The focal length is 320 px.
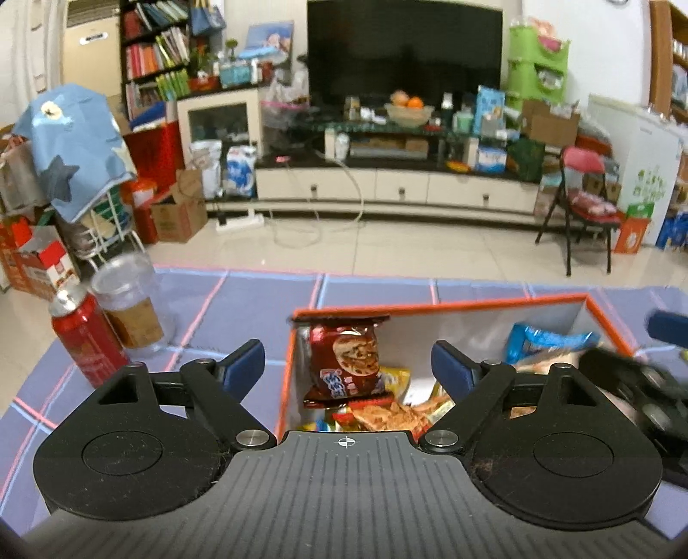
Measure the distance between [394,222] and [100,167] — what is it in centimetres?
133.5

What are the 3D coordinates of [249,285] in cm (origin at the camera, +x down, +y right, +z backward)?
(2.4, -14.6, -44.9)

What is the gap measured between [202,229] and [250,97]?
0.70 meters

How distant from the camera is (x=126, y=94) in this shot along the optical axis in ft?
4.93

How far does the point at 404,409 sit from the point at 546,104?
167.2 centimetres

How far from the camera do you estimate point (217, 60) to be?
1.41 meters

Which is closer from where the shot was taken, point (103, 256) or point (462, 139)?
point (103, 256)

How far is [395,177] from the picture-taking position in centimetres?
139.5

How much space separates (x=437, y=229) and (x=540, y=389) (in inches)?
57.44

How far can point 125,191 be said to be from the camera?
4.234 ft

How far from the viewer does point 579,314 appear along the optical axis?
26.6 centimetres

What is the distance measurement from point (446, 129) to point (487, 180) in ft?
1.01

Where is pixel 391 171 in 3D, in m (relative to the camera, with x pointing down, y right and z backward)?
(-0.438, 0.186, -1.381)

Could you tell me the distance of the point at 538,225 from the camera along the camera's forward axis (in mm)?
1471

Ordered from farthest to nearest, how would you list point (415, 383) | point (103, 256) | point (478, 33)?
1. point (478, 33)
2. point (103, 256)
3. point (415, 383)

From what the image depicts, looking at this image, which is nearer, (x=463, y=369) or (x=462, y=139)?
(x=463, y=369)

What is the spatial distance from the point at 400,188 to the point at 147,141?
4.424 ft

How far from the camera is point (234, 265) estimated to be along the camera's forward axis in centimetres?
123.7

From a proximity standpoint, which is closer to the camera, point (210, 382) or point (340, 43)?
point (210, 382)

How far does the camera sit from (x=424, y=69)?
4.467 feet

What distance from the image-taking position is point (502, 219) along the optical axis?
144.2 centimetres

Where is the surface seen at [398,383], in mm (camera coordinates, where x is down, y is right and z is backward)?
(104, 44, -277)

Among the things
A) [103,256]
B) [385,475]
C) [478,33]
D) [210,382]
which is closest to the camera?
[385,475]
